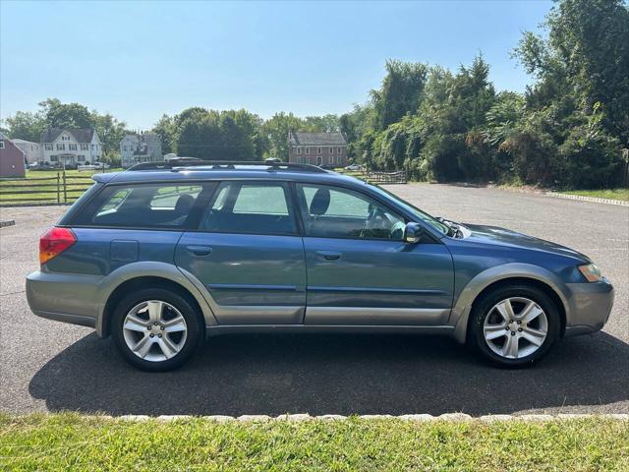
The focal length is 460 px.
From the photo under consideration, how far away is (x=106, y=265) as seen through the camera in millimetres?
3781

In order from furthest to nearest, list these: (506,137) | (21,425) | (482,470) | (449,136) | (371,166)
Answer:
1. (371,166)
2. (449,136)
3. (506,137)
4. (21,425)
5. (482,470)

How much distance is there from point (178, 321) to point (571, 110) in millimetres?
30259

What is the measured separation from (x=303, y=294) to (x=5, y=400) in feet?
7.67

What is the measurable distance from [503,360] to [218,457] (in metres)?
2.58

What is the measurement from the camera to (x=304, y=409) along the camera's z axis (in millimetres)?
3305

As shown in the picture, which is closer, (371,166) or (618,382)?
(618,382)

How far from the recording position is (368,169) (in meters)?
65.6

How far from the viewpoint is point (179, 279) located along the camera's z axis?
12.3 ft

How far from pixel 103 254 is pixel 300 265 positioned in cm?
163

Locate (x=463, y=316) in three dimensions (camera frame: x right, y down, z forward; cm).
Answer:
(126, 68, 387)

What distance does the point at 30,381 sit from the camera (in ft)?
12.1

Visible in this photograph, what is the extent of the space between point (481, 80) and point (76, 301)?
4152cm

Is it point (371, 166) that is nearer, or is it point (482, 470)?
point (482, 470)

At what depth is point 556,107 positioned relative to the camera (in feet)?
90.3

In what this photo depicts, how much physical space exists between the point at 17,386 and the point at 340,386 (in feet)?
8.31

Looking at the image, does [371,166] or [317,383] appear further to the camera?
[371,166]

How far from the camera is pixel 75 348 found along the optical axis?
438cm

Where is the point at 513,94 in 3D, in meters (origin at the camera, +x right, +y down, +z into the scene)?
(15.11, -10.70, 34.78)

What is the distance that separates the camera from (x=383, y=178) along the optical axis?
45.5 metres

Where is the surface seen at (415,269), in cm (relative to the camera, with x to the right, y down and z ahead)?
(83, 28, 379)

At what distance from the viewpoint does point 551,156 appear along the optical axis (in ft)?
87.4

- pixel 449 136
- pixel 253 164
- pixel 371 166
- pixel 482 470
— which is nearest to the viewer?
pixel 482 470
